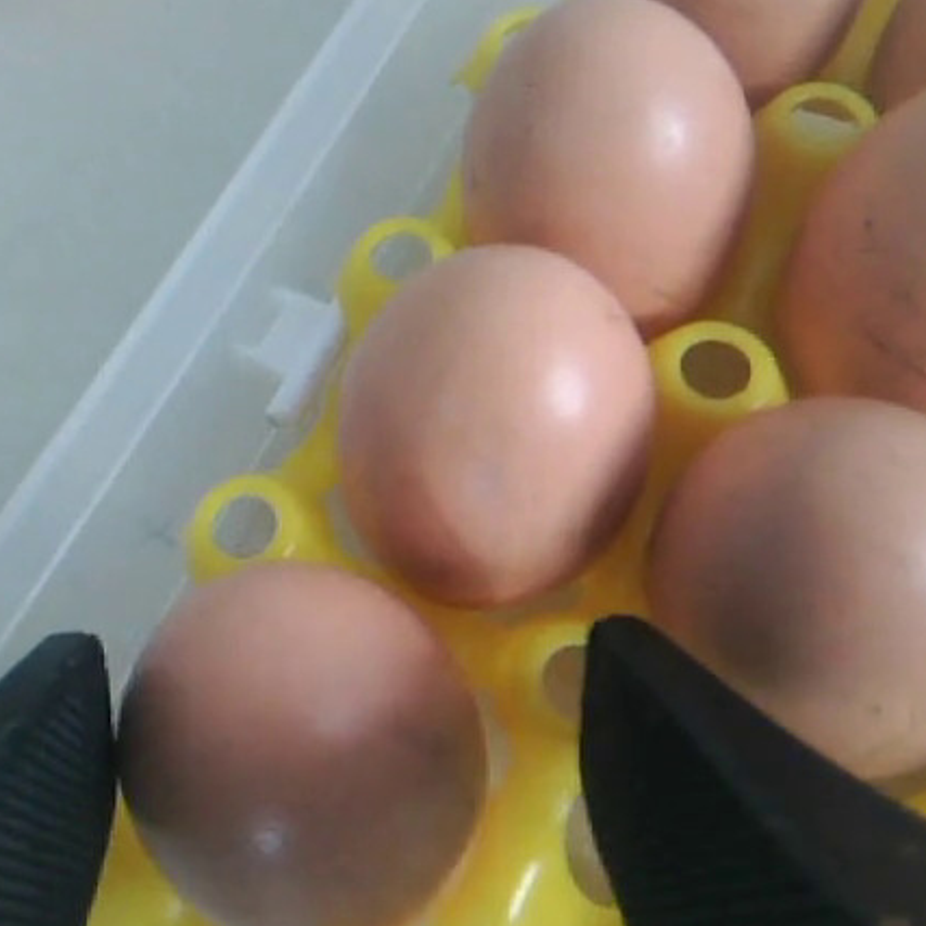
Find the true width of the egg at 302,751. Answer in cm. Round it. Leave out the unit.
4
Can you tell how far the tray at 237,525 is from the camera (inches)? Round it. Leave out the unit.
6
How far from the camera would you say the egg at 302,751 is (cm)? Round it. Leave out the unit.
11
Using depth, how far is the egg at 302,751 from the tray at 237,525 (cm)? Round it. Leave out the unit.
5
